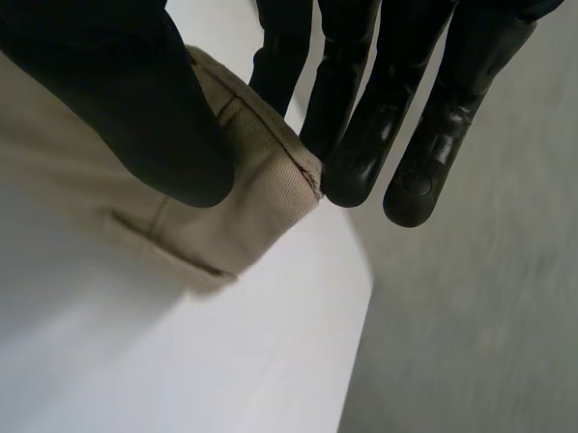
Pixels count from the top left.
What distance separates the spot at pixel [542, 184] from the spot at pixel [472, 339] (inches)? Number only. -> 12.0
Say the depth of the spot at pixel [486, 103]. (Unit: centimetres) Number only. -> 56.2
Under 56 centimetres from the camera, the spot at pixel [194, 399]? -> yes
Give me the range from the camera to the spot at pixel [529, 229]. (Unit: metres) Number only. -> 0.600
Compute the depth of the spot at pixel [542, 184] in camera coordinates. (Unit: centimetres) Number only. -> 57.3
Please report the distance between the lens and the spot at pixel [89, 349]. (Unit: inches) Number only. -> 10.6
